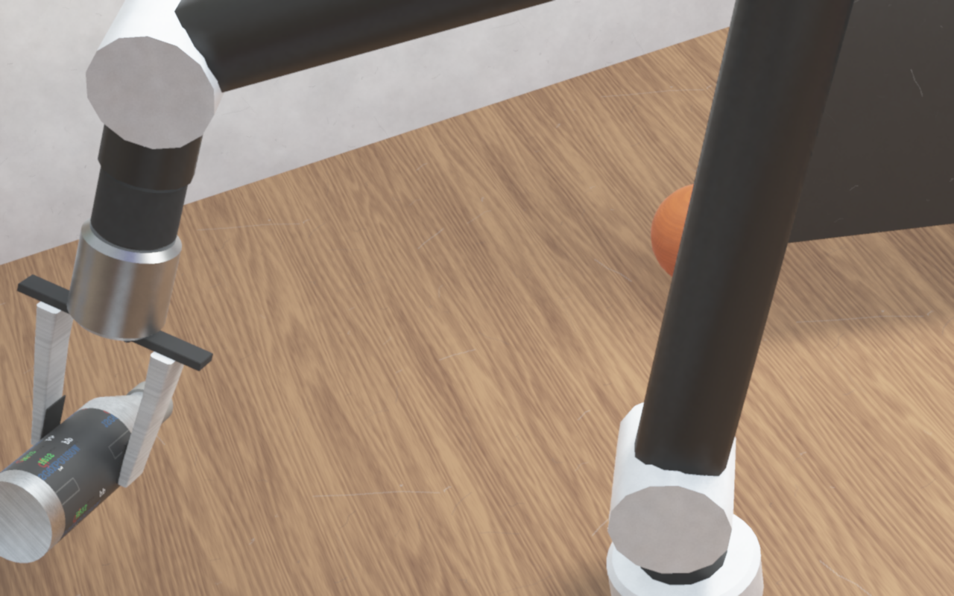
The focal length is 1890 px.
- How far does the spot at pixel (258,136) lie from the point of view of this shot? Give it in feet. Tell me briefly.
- Close to 6.2 ft.
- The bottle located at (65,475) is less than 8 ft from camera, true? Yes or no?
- yes
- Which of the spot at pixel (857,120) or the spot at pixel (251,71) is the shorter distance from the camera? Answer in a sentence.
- The spot at pixel (251,71) is closer to the camera.
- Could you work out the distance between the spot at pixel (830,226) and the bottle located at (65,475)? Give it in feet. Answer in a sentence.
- The distance is about 1.7 ft.
